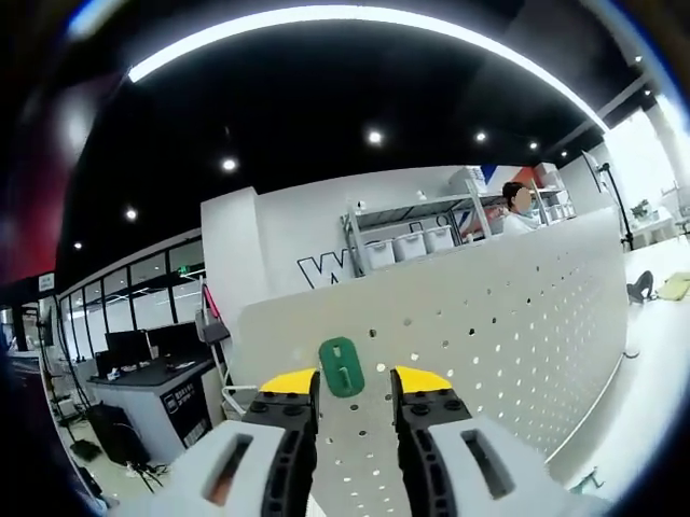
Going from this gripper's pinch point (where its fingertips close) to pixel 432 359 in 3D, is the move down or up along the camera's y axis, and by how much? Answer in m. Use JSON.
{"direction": "down", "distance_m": 0.020}

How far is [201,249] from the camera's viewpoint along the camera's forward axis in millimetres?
2880

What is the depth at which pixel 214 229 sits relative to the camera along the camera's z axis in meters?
2.251

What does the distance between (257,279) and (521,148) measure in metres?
4.935

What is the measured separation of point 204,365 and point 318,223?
203.4 centimetres

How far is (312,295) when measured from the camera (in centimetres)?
14.9

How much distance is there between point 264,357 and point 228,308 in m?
2.390

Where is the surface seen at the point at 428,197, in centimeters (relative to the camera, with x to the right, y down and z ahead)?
(105.5, -90.0, 289.3)

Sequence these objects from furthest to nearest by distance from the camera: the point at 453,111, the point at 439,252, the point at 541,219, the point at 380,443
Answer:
the point at 541,219
the point at 453,111
the point at 439,252
the point at 380,443

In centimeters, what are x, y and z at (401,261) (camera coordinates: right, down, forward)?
(48.6, -2.4, 216.3)

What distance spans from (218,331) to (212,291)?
0.462 meters

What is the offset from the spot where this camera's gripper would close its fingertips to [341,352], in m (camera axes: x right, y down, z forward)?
(-0.004, 0.009, 0.020)

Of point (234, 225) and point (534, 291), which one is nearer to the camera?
point (534, 291)

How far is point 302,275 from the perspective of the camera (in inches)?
100.78

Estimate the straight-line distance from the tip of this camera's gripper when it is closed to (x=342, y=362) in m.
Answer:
0.026

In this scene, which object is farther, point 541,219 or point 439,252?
point 541,219

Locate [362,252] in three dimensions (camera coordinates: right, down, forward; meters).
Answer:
(0.102, -0.097, 1.995)

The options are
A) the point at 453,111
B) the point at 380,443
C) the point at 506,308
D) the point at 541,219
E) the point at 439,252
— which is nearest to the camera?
the point at 380,443

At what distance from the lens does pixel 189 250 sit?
2.852 m

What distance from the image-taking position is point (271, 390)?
82 mm

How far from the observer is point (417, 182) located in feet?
9.584

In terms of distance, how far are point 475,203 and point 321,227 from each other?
183.5cm

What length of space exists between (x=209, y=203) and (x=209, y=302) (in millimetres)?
1187

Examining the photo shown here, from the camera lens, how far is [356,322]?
0.489ft

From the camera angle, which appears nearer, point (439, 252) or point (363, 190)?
point (439, 252)

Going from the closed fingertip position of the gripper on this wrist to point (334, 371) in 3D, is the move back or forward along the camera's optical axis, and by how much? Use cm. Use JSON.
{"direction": "forward", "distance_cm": 1.8}

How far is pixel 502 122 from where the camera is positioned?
8.003 ft
